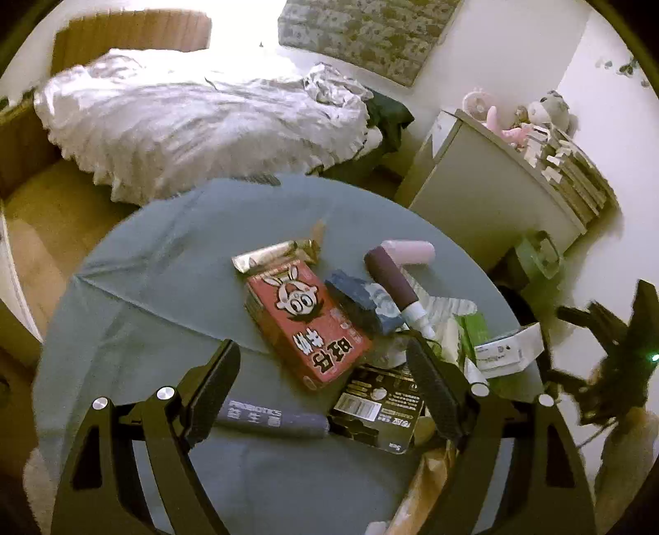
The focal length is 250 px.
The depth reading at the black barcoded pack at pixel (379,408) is 6.0 inches.
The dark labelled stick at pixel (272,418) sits 5.4 inches from the camera.
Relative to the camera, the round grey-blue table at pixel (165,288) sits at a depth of 6.5 inches.
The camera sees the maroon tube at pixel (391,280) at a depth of 9.4 inches.
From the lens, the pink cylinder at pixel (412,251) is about 11.0 inches away.
